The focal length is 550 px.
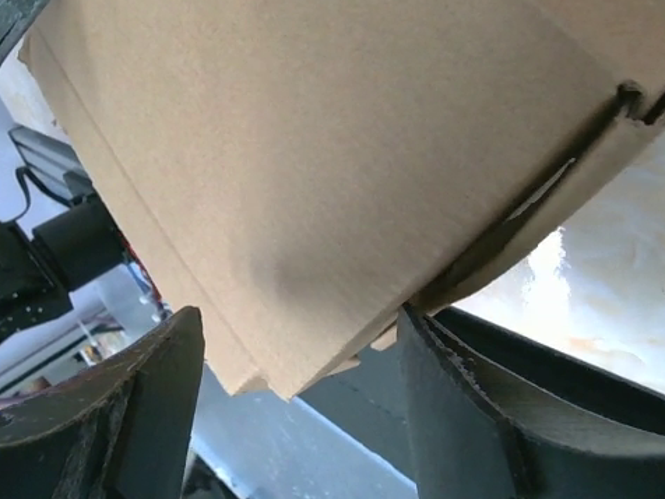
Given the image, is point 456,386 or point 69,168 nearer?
point 456,386

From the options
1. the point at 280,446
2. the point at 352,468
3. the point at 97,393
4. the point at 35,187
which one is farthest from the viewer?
the point at 35,187

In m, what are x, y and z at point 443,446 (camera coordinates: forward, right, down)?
(0.101, 0.020, 0.036)

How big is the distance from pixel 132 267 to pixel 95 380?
1.578 feet

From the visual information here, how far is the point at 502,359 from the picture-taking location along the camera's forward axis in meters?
0.20

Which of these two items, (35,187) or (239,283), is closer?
(239,283)

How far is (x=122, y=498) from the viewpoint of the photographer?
0.269 ft

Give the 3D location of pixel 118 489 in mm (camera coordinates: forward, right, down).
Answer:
(80, -32, 35)

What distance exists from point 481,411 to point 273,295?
88 mm

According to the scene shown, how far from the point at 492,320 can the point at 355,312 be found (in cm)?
6.9

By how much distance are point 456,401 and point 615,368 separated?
0.294 feet

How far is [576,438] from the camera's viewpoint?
0.07 meters

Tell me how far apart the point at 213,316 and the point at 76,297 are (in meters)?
0.67

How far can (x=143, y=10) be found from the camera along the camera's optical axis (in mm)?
150

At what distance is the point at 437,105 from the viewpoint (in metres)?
0.10

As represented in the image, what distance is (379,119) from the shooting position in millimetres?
111

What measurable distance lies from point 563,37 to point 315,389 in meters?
0.28

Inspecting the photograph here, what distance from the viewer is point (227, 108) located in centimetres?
14.2

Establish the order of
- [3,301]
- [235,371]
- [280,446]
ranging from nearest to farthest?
[235,371] < [3,301] < [280,446]

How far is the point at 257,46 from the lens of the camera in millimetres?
125

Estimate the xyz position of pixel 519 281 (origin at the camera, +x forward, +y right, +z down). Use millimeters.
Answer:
(168, 56, 10)

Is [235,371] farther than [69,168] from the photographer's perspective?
No

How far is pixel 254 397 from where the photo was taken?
0.45 metres
